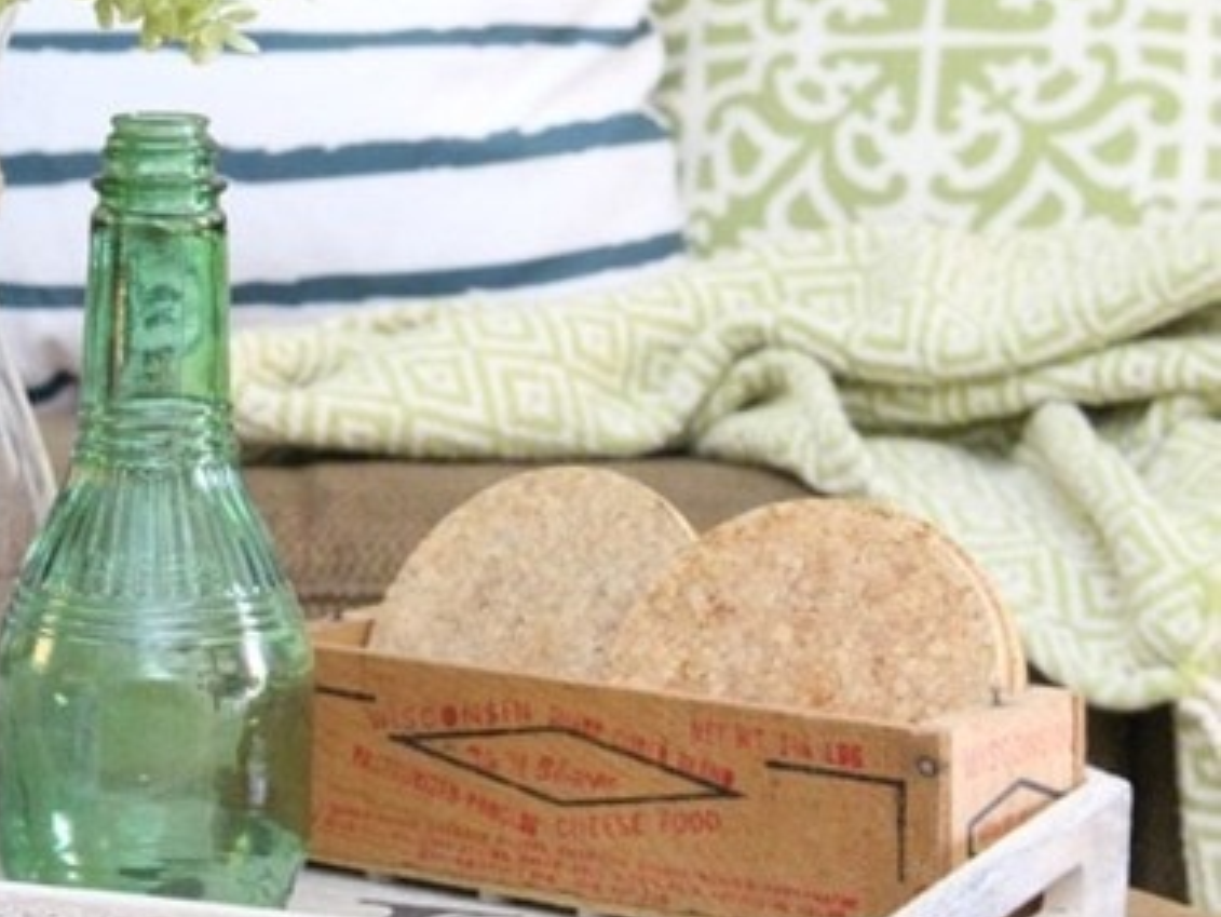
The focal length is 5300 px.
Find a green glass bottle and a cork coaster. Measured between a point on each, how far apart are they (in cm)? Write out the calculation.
Green glass bottle: at (153, 581), depth ≈ 131.6 cm
Cork coaster: at (824, 617), depth ≈ 139.7 cm
Gap across the image ≈ 17.4 cm
Depth gap = 139.7 − 131.6 = 8.1 cm
Total distance = √(gap across the image² + depth gap²) = √(17.4² + 8.1²) = 19.2 cm
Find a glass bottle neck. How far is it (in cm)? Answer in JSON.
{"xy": [157, 277], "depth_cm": 131.6}
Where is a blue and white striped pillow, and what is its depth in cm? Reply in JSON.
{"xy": [435, 17], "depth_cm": 245.7}
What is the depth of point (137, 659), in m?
1.308
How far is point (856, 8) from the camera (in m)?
2.533
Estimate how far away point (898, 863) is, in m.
1.343
